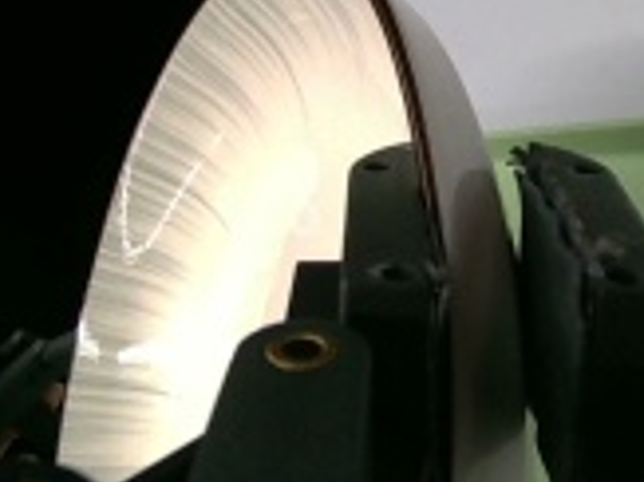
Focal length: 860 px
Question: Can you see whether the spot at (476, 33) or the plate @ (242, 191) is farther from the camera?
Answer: The spot at (476, 33).

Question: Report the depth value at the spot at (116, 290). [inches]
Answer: 9.2 inches.

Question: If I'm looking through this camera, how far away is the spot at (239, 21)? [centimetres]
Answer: 18.3 centimetres.

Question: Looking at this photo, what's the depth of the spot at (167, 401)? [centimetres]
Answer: 22.5 centimetres.

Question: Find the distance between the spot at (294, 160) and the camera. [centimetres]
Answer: 19.5 centimetres.

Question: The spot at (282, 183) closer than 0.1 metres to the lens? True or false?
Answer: False.

